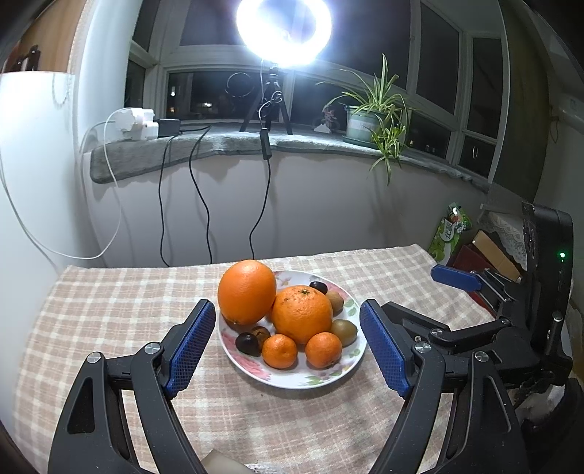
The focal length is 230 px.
Comparing how far the point at column 442, row 117 and the point at column 367, row 199 are from the camera, the nearer is the point at column 367, row 199.
Of the point at column 461, row 350 and the point at column 355, row 224, the more distant from the viewpoint is the point at column 355, row 224.
The depth of the point at column 381, row 314 is 0.10 m.
